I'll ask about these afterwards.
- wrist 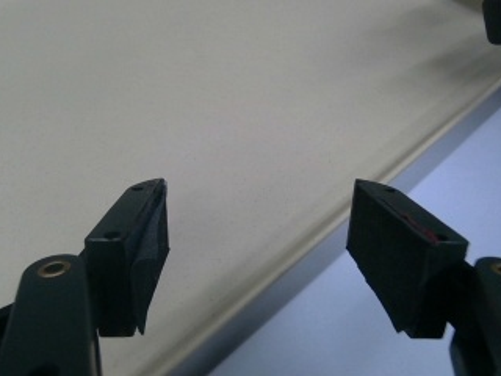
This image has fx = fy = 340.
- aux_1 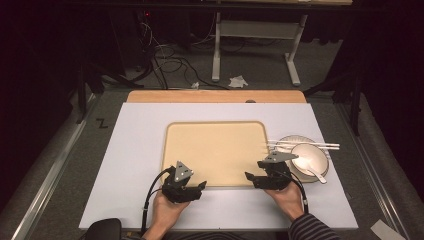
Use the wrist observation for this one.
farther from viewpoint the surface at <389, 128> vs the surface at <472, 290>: The surface at <389, 128>.
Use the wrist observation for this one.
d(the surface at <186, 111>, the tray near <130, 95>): 0.045 m.
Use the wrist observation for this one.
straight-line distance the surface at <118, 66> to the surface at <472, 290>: 0.260 m.
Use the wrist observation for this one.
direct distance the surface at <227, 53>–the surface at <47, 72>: 0.137 m.
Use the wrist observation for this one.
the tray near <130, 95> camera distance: 0.240 m.
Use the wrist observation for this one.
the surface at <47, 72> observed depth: 0.242 m.
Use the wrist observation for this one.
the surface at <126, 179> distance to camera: 0.200 m.
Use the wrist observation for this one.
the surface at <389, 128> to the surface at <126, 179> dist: 0.184 m.
